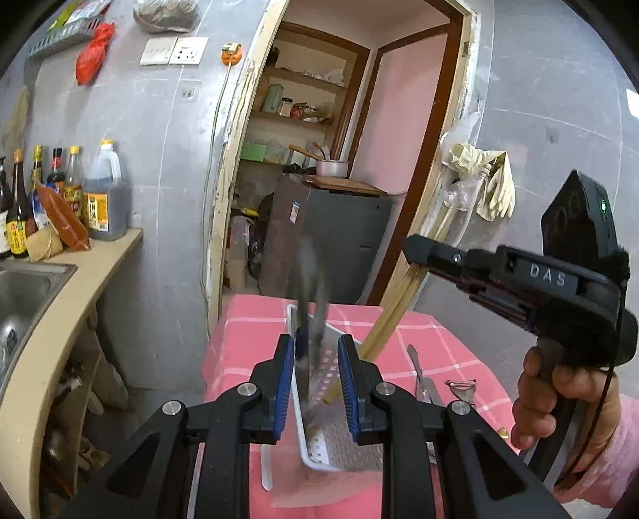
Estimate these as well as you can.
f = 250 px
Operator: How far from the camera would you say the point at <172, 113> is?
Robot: Around 470 millimetres.
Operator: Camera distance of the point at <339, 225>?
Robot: Around 1199 millimetres.
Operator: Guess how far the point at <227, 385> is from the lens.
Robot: Around 265 millimetres.
